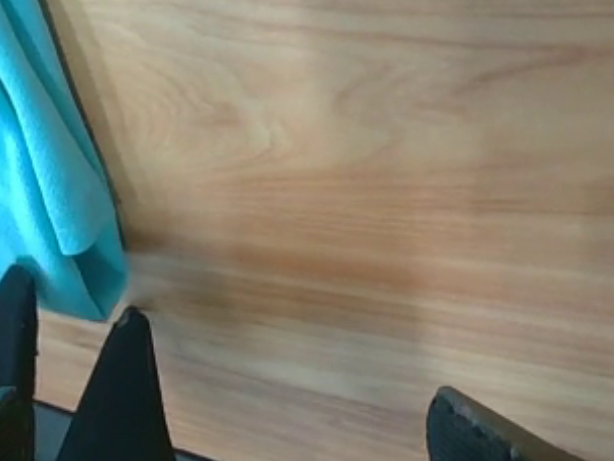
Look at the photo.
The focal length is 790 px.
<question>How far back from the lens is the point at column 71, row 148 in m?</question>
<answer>About 0.205 meters.</answer>
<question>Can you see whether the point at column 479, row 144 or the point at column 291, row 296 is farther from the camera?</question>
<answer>The point at column 291, row 296.</answer>
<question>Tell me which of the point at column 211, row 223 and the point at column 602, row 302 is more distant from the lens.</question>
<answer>The point at column 211, row 223.</answer>
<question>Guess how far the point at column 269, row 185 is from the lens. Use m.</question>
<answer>About 0.197 meters.</answer>
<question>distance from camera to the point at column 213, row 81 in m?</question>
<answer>About 0.184 meters.</answer>
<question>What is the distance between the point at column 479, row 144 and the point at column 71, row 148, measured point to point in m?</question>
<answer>About 0.106 meters.</answer>
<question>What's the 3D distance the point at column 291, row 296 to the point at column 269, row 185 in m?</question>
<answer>About 0.040 meters.</answer>
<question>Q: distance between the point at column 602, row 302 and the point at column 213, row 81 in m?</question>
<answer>About 0.100 meters.</answer>
